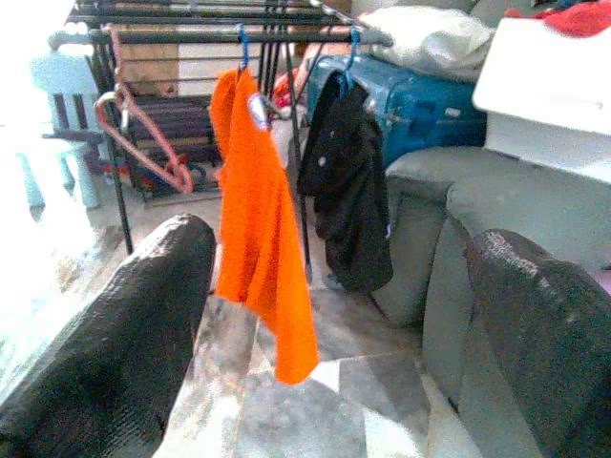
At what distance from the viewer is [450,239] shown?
0.813 metres

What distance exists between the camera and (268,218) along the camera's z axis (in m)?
0.613

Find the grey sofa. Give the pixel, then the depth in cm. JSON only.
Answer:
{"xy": [450, 239], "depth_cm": 81.3}

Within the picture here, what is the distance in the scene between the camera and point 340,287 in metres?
1.259

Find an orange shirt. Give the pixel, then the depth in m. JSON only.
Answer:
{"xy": [257, 218], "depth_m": 0.643}

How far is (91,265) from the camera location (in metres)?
1.317

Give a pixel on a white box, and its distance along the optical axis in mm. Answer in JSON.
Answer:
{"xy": [543, 87], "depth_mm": 817}

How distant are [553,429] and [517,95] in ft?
3.081

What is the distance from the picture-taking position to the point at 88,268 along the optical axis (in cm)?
130.6

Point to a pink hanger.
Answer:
(143,135)

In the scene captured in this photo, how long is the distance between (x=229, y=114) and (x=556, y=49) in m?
0.694

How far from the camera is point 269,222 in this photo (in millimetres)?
609

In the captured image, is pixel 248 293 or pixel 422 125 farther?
pixel 422 125

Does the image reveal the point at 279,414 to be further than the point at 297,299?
Yes

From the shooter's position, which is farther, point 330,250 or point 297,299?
point 330,250

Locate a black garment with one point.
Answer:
(349,191)

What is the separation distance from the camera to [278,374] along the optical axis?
0.654m

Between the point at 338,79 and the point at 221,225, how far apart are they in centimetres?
35.1

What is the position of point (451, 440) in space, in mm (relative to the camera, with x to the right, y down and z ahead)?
(324, 473, 860)

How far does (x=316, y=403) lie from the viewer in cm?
91.5

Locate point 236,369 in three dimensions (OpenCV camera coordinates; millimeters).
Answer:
(-173, 358, 973)

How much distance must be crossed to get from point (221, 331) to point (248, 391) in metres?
0.210

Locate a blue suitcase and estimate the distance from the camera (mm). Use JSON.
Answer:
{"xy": [419, 105], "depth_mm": 935}
